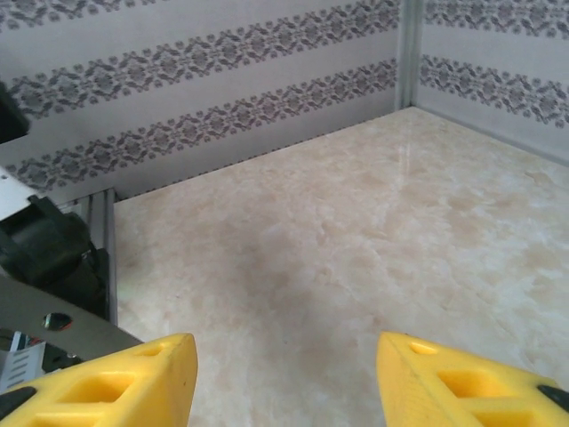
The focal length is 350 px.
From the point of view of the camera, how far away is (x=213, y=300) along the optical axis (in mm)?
440

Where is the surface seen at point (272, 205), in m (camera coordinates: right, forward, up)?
(-0.020, 0.589, 0.019)

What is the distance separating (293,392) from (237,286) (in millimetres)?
159

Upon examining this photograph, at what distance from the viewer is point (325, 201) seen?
0.576 metres

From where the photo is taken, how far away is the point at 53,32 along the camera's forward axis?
555mm

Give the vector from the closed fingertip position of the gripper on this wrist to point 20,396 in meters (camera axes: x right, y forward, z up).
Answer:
(-0.049, -0.030, 0.002)

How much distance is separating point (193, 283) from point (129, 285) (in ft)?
0.309

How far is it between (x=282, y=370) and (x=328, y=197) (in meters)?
0.306

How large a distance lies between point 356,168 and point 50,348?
531 millimetres

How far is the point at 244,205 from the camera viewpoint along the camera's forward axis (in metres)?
0.601

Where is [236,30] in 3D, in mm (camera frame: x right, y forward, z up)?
(-92, 668, 359)

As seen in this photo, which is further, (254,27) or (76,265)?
(254,27)

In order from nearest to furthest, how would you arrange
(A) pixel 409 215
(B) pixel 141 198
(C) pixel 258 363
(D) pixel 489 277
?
(C) pixel 258 363
(D) pixel 489 277
(A) pixel 409 215
(B) pixel 141 198

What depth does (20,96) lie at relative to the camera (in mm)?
580

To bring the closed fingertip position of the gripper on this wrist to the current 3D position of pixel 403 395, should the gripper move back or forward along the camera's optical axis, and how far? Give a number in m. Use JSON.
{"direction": "back", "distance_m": 0.020}

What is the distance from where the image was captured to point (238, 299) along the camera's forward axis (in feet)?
1.428

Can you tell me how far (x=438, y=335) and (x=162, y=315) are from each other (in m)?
0.319

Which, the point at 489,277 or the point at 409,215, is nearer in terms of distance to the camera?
the point at 489,277

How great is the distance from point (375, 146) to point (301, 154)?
15.0 cm

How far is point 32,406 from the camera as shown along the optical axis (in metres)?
0.061

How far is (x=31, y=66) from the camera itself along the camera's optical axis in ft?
1.853

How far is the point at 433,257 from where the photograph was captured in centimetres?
44.4

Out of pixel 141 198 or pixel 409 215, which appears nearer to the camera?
pixel 409 215

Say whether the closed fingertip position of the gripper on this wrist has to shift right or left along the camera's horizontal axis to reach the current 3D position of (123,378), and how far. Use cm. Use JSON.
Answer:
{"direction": "left", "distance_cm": 3.4}

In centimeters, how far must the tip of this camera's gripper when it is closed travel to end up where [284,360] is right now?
28.9

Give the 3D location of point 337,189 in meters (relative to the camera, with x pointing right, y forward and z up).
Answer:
(0.090, 0.598, 0.047)

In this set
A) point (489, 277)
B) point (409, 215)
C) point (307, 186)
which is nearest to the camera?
point (489, 277)
